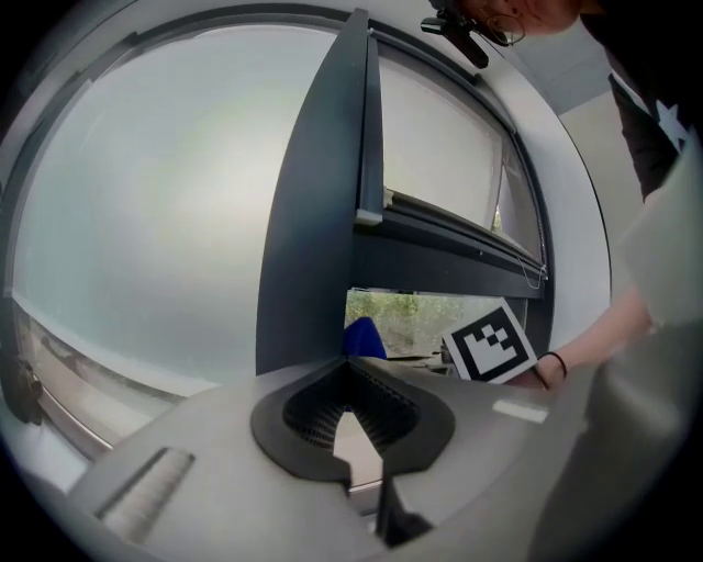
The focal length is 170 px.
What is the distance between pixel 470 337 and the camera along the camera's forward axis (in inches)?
4.86

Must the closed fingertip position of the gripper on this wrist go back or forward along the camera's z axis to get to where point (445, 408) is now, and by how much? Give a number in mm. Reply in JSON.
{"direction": "back", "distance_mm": 62}

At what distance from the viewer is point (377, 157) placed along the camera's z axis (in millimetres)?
201

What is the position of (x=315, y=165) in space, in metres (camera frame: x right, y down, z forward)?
(-0.035, -0.118, 0.151)

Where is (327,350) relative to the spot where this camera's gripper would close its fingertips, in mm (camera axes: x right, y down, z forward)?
(-29, 15, 40)

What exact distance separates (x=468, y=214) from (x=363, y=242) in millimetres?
692

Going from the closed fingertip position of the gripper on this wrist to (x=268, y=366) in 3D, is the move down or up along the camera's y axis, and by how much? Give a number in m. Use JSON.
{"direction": "down", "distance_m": 0.030}

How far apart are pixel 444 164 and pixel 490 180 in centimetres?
38.1

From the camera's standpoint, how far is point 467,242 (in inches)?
9.50

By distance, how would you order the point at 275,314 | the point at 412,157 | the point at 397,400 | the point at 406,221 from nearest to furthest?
the point at 397,400
the point at 275,314
the point at 406,221
the point at 412,157

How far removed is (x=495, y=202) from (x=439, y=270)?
2.669 ft

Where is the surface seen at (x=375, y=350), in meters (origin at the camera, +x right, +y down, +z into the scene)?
(0.034, 0.097, 0.211)

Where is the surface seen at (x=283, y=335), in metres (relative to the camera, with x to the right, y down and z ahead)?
(-0.059, 0.051, 0.140)

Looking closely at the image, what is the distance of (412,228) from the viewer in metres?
0.209

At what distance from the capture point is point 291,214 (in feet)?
0.473

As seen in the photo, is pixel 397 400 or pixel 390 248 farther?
pixel 390 248

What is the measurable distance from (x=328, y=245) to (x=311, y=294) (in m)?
0.049

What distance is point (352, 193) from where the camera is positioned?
0.530 ft

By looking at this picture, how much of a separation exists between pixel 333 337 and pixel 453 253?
238 mm

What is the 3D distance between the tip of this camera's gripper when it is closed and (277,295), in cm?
8.6

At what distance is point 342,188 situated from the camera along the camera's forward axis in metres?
0.158

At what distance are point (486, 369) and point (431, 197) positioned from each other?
586 mm

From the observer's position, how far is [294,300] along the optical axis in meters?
0.143

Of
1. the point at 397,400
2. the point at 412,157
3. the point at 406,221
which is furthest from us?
the point at 412,157

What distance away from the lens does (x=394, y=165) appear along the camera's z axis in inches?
18.63

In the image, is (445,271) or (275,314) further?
(445,271)

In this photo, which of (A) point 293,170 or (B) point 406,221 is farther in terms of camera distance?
(B) point 406,221
